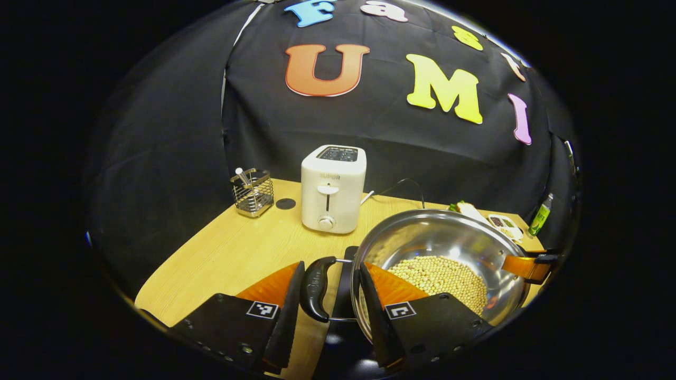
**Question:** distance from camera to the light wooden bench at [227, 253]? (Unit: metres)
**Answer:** approx. 0.231 m

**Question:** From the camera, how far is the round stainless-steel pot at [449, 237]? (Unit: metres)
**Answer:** approx. 0.221 m

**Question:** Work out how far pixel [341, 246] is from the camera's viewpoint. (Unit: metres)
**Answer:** approx. 0.300 m

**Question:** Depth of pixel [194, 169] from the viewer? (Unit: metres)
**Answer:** approx. 0.455 m

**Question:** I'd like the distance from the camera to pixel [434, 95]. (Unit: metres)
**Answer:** approx. 0.456 m

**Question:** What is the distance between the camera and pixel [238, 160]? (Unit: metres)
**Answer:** approx. 0.593 m

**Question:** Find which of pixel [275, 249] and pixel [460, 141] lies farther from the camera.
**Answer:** pixel [460, 141]

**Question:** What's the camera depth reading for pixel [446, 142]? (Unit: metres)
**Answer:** approx. 0.520 m

